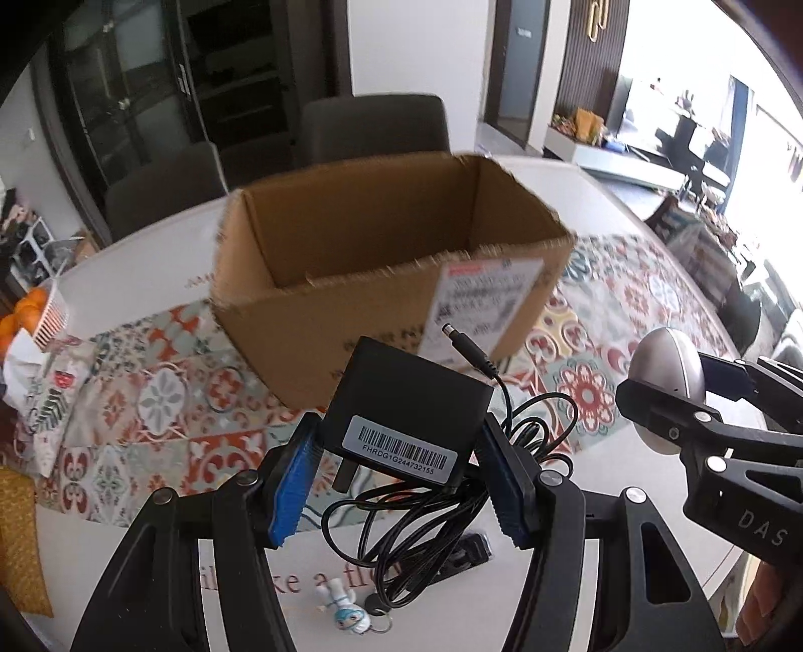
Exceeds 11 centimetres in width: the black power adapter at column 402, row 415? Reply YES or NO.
NO
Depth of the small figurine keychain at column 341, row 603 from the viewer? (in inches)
6.6 inches
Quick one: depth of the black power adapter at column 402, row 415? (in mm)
100 millimetres
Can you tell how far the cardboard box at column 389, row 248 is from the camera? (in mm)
323 millimetres
